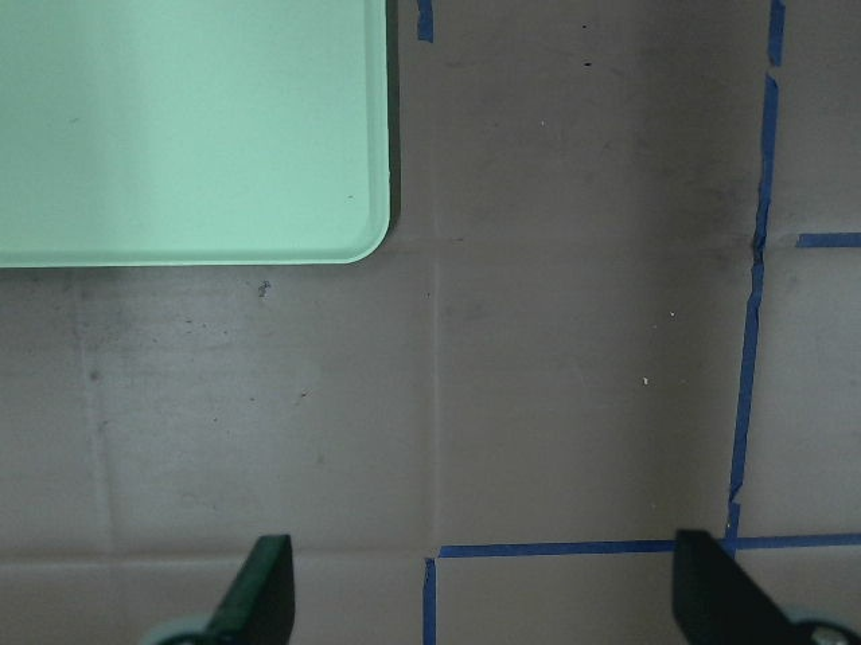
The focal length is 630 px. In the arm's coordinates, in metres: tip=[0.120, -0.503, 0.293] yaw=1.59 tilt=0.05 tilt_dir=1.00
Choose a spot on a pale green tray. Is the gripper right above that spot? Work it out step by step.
Pale green tray: pixel (178, 131)
Where the gripper would land: (438, 353)
Offset right in the image ≈ -0.169 m
Offset up in the image ≈ 0.155 m
Image right, in the arm's axes = (cos(yaw), sin(yaw)) = (cos(1.59), sin(1.59)) = (-0.019, 1.000)
Image up, in the arm's axes = (-sin(yaw), cos(yaw)) = (-1.000, -0.019)
Move = offset right · image right + offset up · image up = -0.169 · (-0.019, 1.000) + 0.155 · (-1.000, -0.019) = (-0.152, -0.172) m
Target = tip + move = (0.120, -0.503) + (-0.152, -0.172) = (-0.032, -0.675) m
Length of the move = √((-0.152)² + (-0.172)²) = 0.230 m
Lined up (within 0.02 m)? 0.230 ≥ 0.02, so no
